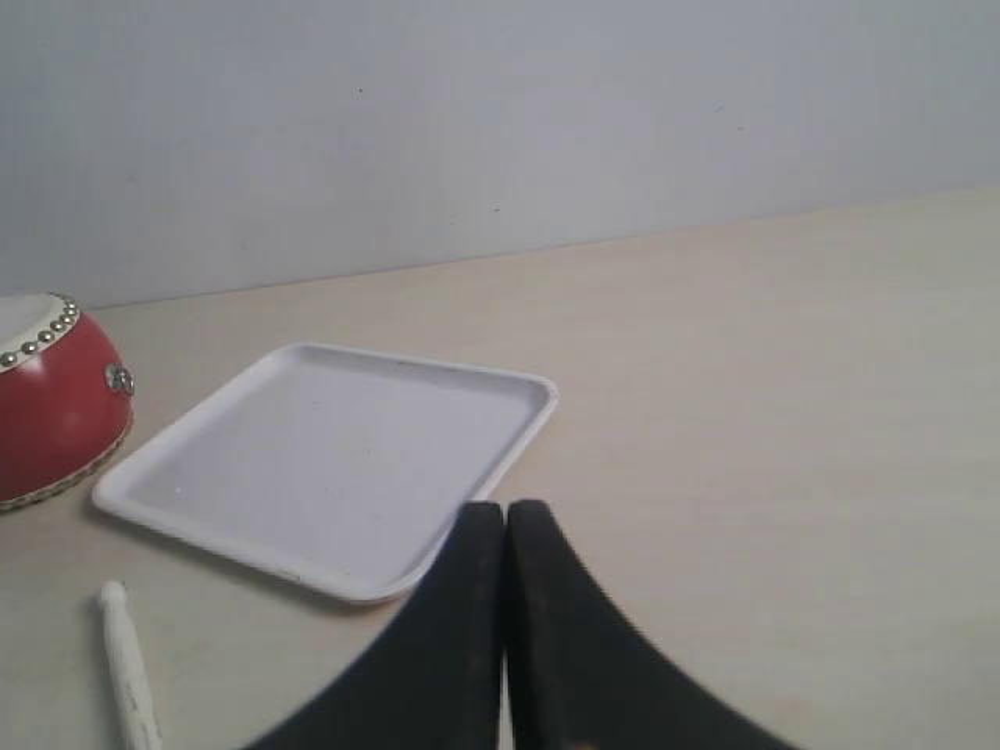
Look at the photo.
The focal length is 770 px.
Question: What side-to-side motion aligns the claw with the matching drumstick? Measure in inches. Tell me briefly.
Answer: Looks like 6.5 in left.

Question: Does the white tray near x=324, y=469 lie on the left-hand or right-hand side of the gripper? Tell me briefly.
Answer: left

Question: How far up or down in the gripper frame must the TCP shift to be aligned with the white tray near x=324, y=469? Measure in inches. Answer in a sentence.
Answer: Shift 6.6 in down.

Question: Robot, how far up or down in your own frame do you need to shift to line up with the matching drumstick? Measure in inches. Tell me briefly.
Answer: Just 7.9 in down.

